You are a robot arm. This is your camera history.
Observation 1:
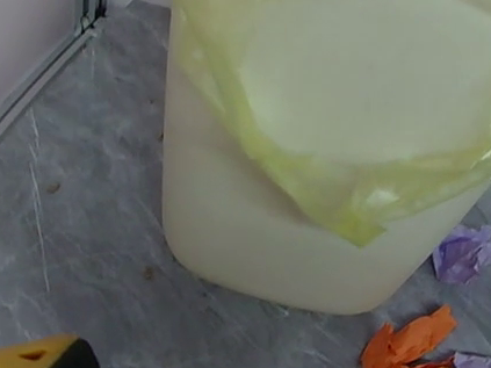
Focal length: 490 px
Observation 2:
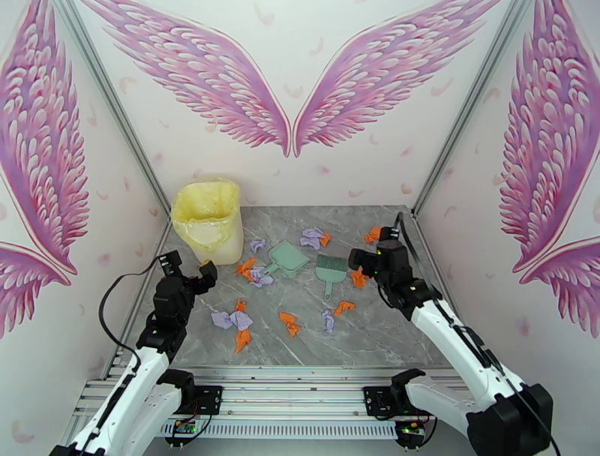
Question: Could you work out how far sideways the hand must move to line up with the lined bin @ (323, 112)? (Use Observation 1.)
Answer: Right 0.4 cm

